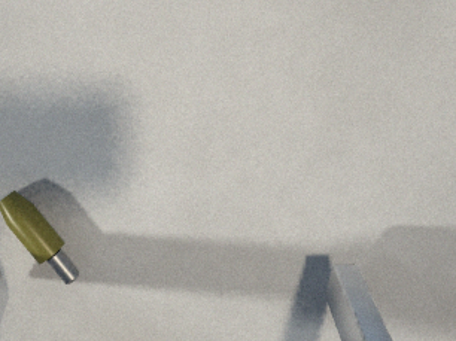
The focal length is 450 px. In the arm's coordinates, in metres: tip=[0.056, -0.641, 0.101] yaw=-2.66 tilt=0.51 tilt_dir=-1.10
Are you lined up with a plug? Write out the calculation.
Plug: at (36, 234)
Going straight down, the gripper lands at: (166, 265)
Offset right in the image ≈ -0.040 m
Offset up in the image ≈ 0.014 m
Image right, in the arm's axes = (cos(yaw), sin(yaw)) = (cos(-2.66), sin(-2.66)) = (-0.886, -0.463)
Image up, in the arm's axes = (-sin(yaw), cos(yaw)) = (0.463, -0.886)
Move = offset right × image right + offset up × image up = -0.040 × (-0.886, -0.463) + 0.014 × (0.463, -0.886) = (0.042, 0.006) m
New position = tip + move = (0.056, -0.641) + (0.042, 0.006) = (0.098, -0.635) m
Distance to move = √(0.042² + 0.006²) = 0.042 m
Lined up (within 0.02 m)? 0.042 ≥ 0.02, so no
